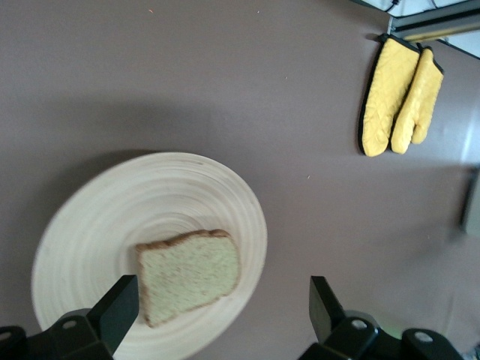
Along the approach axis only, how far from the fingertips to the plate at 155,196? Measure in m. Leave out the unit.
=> 0.206
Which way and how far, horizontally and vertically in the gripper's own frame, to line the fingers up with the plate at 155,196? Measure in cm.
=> 10.0 to the left, 2.7 up
